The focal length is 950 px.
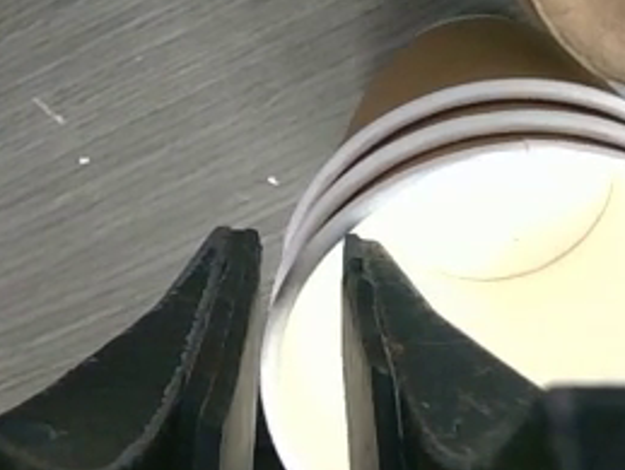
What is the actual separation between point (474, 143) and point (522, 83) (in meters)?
0.024

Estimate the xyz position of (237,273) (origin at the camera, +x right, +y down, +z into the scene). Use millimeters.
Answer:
(-9, 5, 121)

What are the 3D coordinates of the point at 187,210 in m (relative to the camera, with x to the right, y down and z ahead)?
(-0.037, -0.008, 0.283)

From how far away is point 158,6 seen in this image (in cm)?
25.3

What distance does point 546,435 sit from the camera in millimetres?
37

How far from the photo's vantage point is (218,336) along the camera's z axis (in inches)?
3.94

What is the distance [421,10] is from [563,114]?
0.332 ft

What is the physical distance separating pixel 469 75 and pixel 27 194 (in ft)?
0.503

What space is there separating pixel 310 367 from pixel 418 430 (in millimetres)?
100

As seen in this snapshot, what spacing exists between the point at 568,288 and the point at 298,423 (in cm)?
8.3

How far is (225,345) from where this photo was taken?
9.8cm

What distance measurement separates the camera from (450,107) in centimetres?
16.8

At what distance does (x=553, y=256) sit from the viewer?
9.09 inches

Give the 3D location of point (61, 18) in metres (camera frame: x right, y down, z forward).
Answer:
(-0.069, -0.060, 0.257)

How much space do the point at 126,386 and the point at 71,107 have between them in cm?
19.7

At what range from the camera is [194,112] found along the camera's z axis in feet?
0.877

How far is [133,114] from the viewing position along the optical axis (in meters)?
0.269

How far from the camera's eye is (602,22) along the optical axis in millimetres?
169
